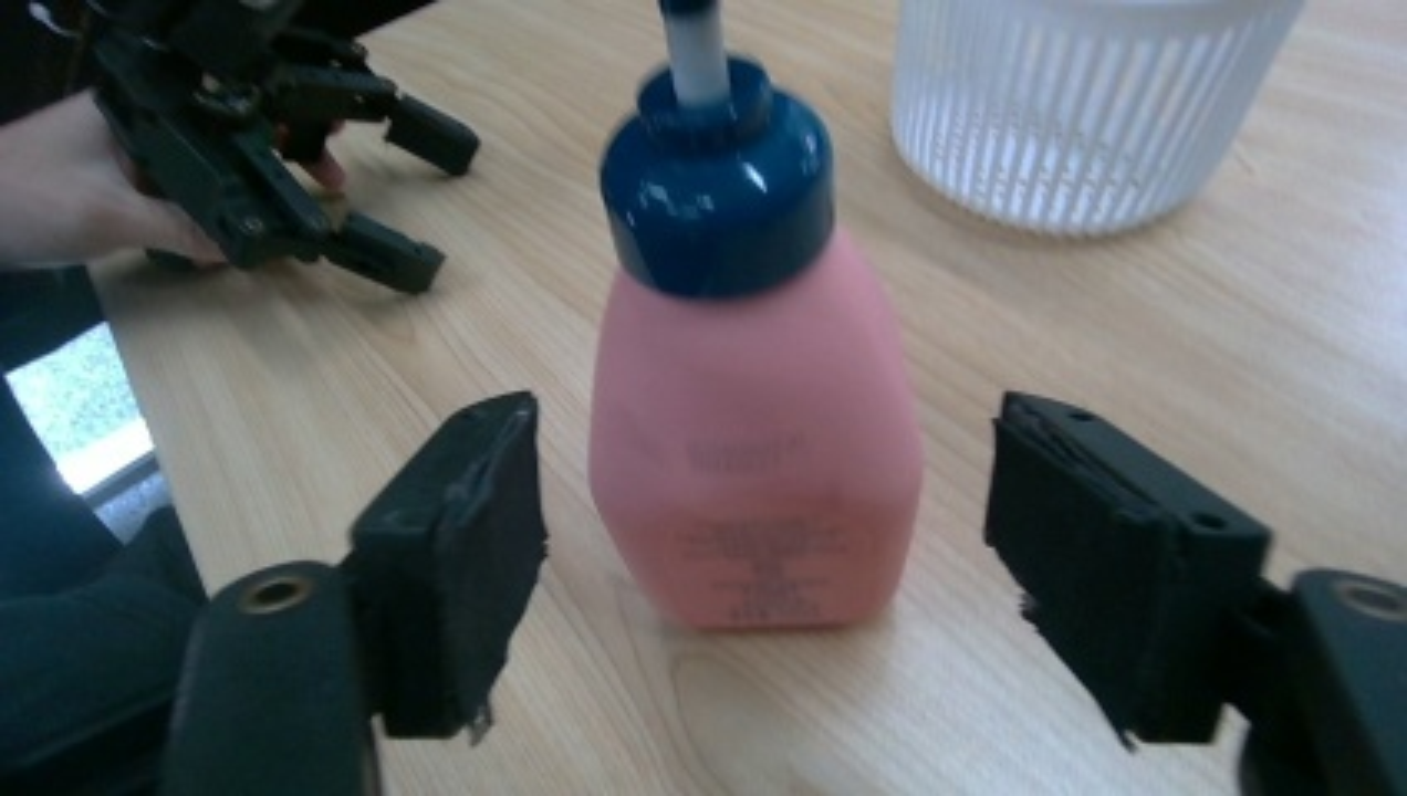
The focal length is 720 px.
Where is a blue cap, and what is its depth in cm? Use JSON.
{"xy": [715, 174], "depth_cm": 10.6}
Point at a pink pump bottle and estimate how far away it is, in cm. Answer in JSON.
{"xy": [754, 469], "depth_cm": 13.4}
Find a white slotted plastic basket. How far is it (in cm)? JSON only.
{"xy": [1073, 101], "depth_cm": 21.9}
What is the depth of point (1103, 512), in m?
0.077
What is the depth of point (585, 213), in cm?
32.2
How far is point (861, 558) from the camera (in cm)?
15.7
